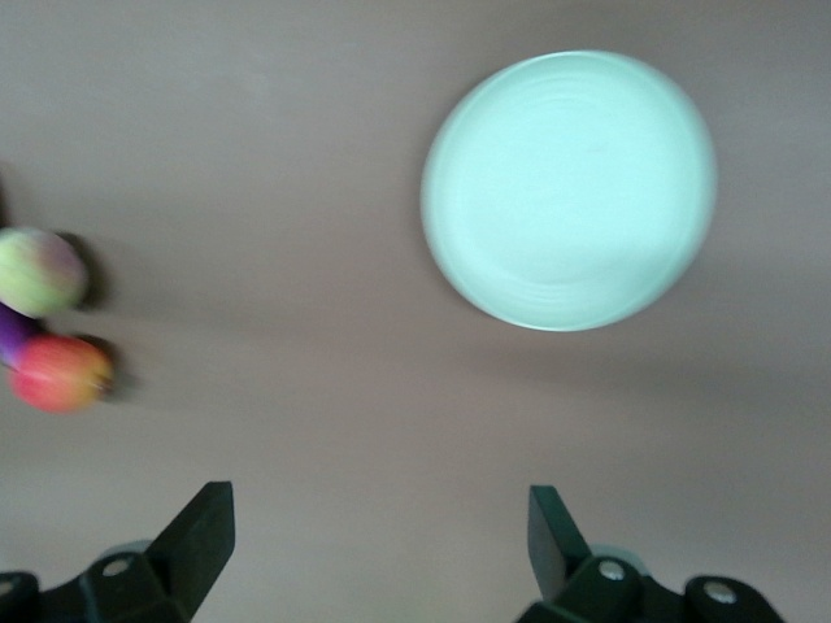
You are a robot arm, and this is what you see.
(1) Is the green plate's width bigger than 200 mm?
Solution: Yes
